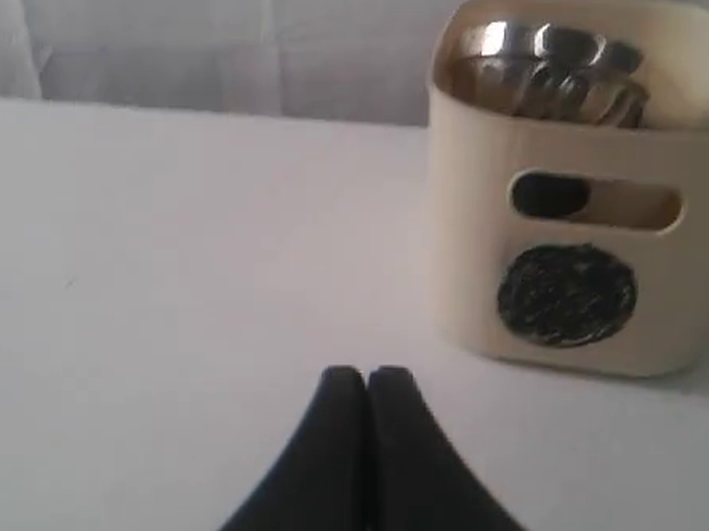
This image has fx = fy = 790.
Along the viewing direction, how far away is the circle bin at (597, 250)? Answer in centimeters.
Estimated at 37.8 centimeters.
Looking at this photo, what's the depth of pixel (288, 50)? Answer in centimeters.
75.3 centimeters, roughly.
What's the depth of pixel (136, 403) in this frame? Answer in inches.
Roughly 15.8 inches from the viewpoint.
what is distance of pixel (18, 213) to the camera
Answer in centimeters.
57.2 centimeters.
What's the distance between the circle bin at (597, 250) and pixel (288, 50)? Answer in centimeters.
Looks like 46.2 centimeters.
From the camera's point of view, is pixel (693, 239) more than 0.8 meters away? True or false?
false
